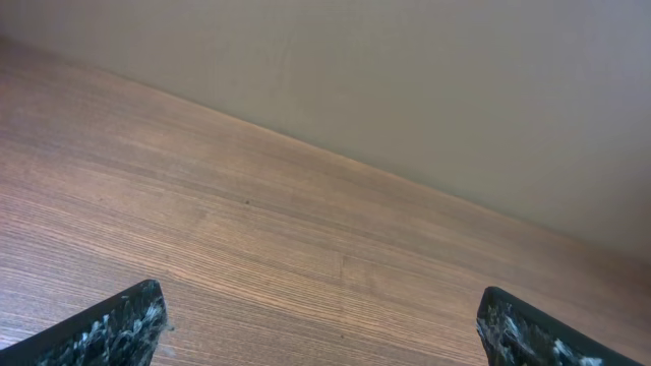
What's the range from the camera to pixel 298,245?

Approximately 0.375m.

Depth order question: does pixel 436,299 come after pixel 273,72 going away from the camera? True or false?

False.

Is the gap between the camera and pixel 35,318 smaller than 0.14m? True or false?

False.

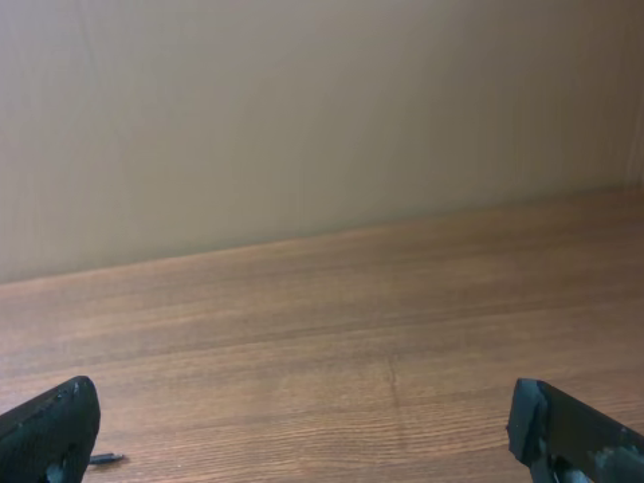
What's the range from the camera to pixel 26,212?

Approximately 0.604m.

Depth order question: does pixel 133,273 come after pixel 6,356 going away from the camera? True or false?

True.

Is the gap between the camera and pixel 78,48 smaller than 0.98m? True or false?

True.

